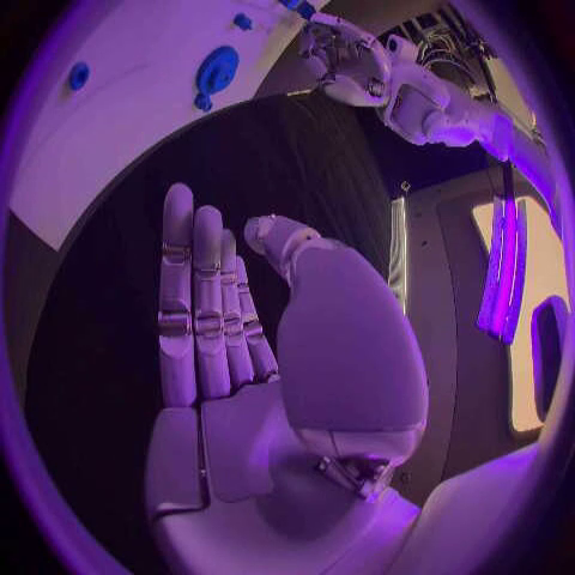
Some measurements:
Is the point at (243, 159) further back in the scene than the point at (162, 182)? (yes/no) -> Yes
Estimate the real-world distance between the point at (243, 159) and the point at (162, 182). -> 0.157 metres
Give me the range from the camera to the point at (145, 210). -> 0.169 metres
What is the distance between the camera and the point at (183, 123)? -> 0.169 metres
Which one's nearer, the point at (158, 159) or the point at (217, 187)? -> The point at (158, 159)
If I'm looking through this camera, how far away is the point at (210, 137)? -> 0.222 metres
